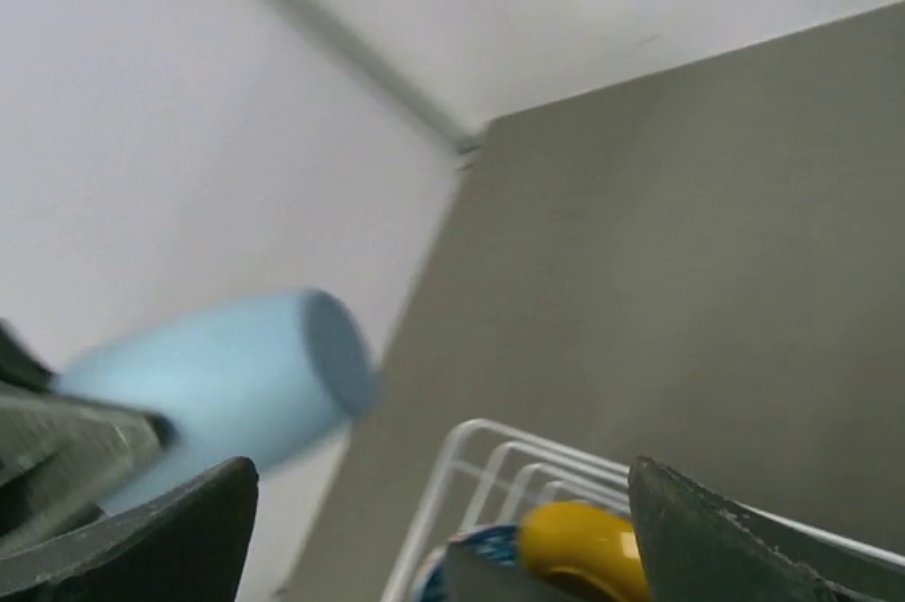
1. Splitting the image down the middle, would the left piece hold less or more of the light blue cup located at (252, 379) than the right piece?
more
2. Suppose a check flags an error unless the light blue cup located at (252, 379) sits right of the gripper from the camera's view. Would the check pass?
no
